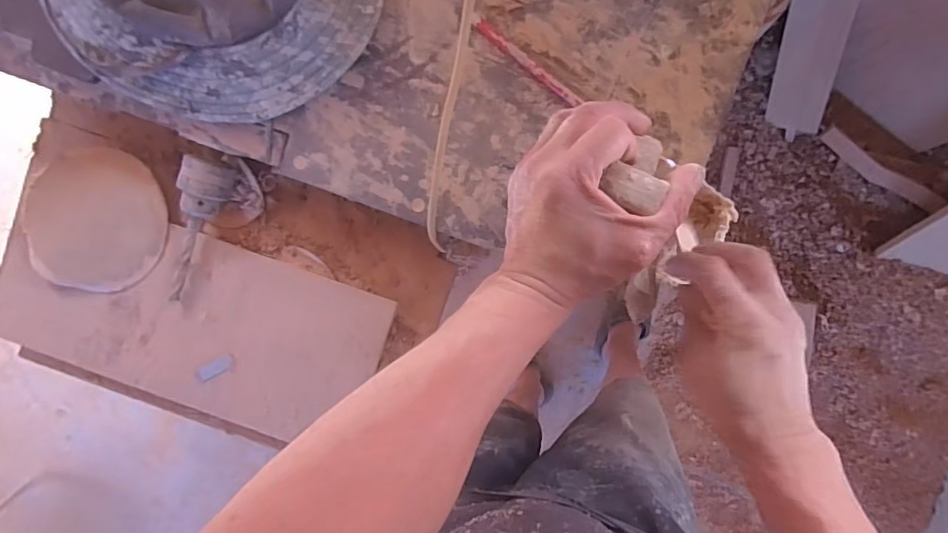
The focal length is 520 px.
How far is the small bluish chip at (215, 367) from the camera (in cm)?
62.7
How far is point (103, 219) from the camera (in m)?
0.592
